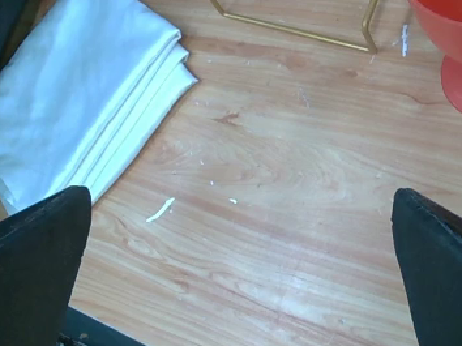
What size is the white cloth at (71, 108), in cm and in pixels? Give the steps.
Physical size ≈ 23.3 cm
Endpoints: (1, 198), (149, 11)
Size in pixels = √((149 − 1)² + (198 − 11)²) = 238 px
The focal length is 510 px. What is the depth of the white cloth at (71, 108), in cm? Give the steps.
Distance = focal length × physical size ÷ size in pixels = 510 × 23.3 ÷ 238 = 49.9 cm
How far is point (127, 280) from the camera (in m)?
0.445
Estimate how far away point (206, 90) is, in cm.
45.4
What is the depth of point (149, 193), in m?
0.455
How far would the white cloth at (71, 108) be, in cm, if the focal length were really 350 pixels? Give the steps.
Distance = focal length × physical size ÷ size in pixels = 350 × 23.3 ÷ 238 = 34.3 cm
